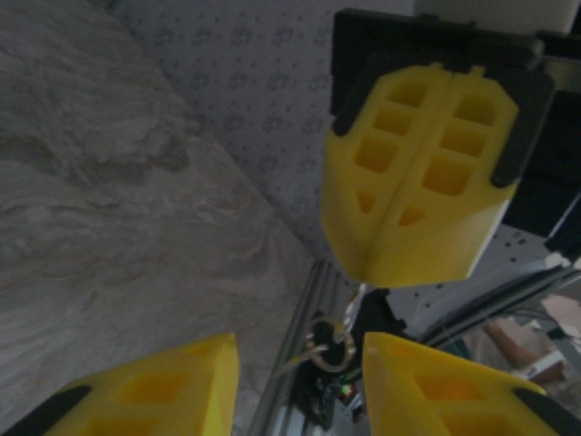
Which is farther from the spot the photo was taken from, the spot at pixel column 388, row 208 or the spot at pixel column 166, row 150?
spot at pixel column 166, row 150
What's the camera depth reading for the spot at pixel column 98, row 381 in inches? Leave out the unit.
2.6
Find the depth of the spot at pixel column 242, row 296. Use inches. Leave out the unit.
19.0
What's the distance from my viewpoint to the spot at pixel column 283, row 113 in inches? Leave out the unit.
29.6
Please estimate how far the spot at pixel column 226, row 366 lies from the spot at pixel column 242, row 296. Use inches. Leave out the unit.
16.2
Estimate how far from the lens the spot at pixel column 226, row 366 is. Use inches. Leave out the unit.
3.2
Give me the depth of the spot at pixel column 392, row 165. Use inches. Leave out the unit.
3.6
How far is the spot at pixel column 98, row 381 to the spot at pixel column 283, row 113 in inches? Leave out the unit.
28.8
